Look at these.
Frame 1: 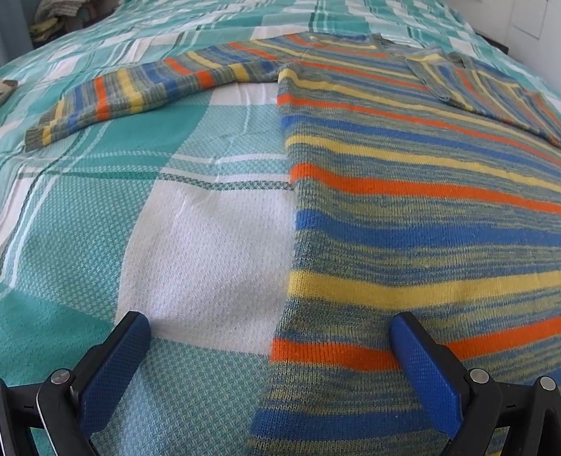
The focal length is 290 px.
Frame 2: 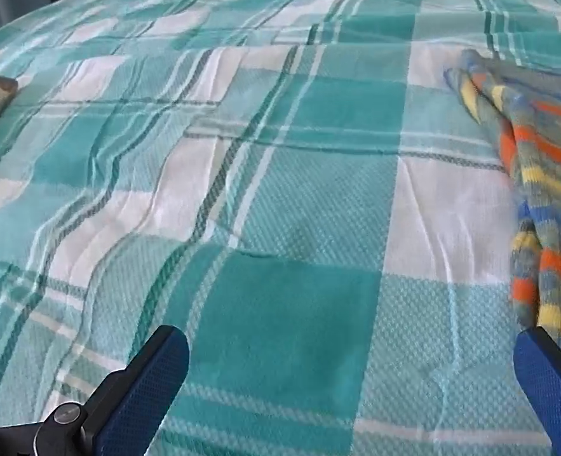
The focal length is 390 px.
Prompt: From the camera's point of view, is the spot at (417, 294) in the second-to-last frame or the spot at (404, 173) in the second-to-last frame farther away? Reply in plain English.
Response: Of the spot at (404, 173) in the second-to-last frame and the spot at (417, 294) in the second-to-last frame, the more remote from the camera is the spot at (404, 173) in the second-to-last frame.

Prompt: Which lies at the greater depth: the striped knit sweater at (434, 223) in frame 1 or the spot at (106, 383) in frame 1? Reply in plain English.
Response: From the camera's viewpoint, the farther of the striped knit sweater at (434, 223) in frame 1 and the spot at (106, 383) in frame 1 is the striped knit sweater at (434, 223) in frame 1.

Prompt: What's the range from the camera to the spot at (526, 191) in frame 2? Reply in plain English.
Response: The distance between the camera and the spot at (526, 191) in frame 2 comes out to 159 mm.

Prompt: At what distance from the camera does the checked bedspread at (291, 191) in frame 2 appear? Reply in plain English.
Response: The distance between the lens and the checked bedspread at (291, 191) in frame 2 is 202 mm.

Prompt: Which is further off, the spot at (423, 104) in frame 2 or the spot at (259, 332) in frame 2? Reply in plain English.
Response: Of the two, the spot at (423, 104) in frame 2 and the spot at (259, 332) in frame 2, the farther is the spot at (423, 104) in frame 2.

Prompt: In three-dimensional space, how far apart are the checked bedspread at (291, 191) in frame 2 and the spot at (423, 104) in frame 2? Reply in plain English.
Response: Measured in 3D, the distance from the checked bedspread at (291, 191) in frame 2 to the spot at (423, 104) in frame 2 is 117 mm.

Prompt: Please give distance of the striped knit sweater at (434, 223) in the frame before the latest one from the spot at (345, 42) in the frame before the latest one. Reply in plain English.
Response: The striped knit sweater at (434, 223) in the frame before the latest one and the spot at (345, 42) in the frame before the latest one sit about 299 mm from each other.

